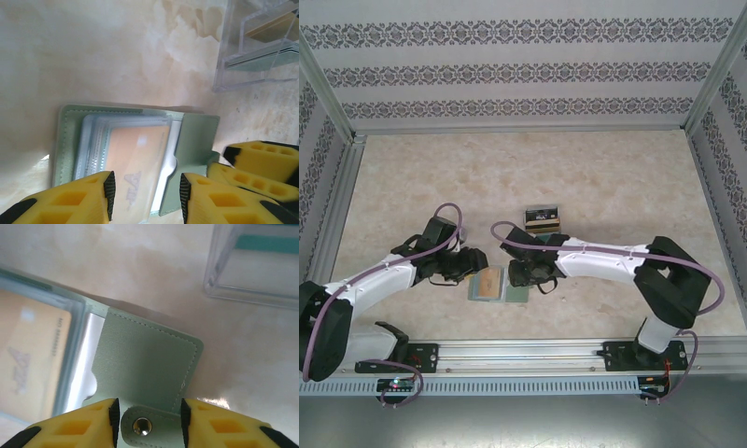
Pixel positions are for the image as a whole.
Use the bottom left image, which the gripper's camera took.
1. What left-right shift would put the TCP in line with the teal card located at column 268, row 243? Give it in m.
Right 0.059 m.
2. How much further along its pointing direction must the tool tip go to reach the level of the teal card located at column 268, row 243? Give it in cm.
3.4 cm.
